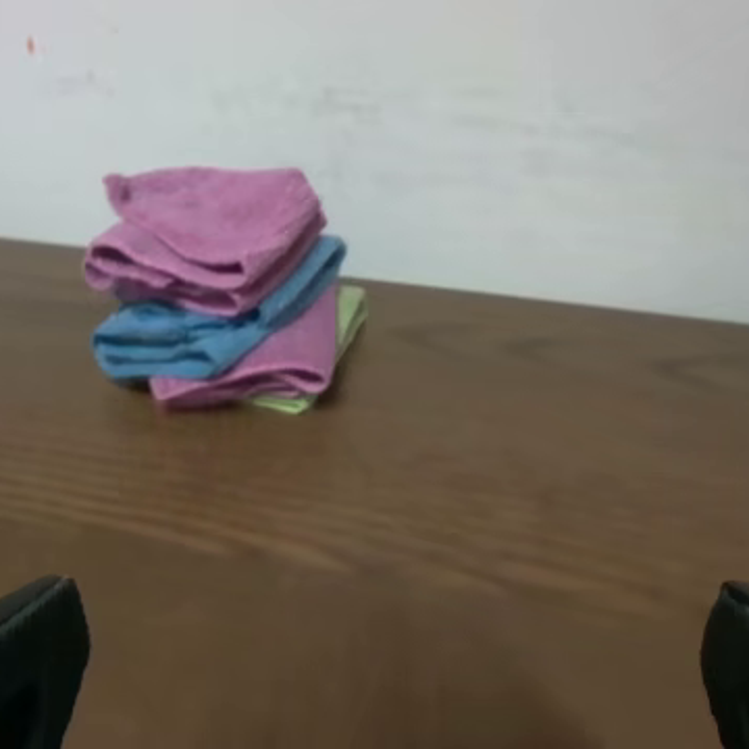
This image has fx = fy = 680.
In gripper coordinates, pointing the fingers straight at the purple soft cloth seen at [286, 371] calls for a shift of 0.06 m left and 0.11 m down.
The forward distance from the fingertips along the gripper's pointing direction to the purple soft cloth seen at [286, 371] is 0.30 m.
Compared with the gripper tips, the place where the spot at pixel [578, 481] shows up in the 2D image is higher.
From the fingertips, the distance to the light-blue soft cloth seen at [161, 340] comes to 0.34 m.
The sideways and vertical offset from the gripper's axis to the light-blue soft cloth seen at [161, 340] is 0.14 m left and 0.09 m down.
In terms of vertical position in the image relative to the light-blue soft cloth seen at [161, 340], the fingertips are further down.
